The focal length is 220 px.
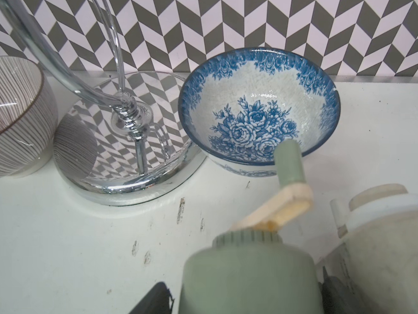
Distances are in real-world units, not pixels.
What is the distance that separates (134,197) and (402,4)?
31.8cm

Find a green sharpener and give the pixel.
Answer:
[248,295]

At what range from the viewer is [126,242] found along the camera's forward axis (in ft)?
0.554

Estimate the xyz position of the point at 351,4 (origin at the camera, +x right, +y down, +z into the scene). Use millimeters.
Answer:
(148, -148, 220)

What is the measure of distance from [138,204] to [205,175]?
2.44 inches

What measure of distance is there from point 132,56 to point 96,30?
0.145 feet

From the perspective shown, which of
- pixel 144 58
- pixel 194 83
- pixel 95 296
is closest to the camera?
pixel 95 296

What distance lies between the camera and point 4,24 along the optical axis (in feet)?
0.905

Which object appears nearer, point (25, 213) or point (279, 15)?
point (25, 213)

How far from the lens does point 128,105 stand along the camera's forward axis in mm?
193

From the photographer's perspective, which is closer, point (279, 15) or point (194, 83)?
point (194, 83)

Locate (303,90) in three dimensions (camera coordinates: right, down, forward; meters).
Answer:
(0.086, -0.054, 0.190)

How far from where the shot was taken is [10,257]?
0.553ft

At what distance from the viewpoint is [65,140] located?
0.201m

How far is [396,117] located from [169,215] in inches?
10.25

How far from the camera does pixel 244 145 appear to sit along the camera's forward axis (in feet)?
0.654

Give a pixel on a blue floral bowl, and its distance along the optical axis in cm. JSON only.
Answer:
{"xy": [259, 109], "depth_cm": 21.1}

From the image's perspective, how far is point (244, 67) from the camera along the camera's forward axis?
202 millimetres

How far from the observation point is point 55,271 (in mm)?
160

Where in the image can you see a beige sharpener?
[408,259]
